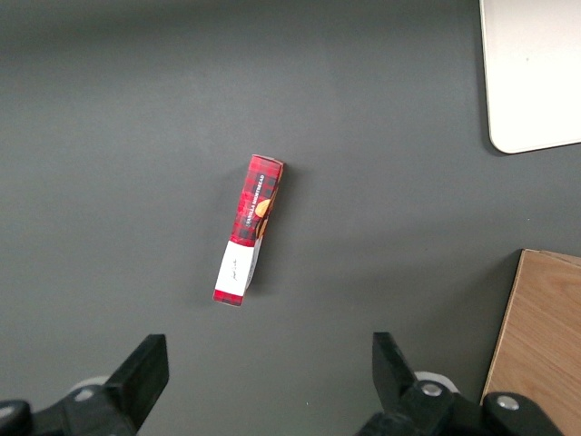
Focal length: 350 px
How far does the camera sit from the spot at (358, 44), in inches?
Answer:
20.0 in.
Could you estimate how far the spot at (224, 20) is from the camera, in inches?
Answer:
19.9 in.
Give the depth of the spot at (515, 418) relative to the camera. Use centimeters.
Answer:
8.9 cm.
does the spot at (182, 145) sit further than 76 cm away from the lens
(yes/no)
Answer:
No.
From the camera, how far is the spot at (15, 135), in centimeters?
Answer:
53.9 cm.
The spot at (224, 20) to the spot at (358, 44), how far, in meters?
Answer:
0.196 m.
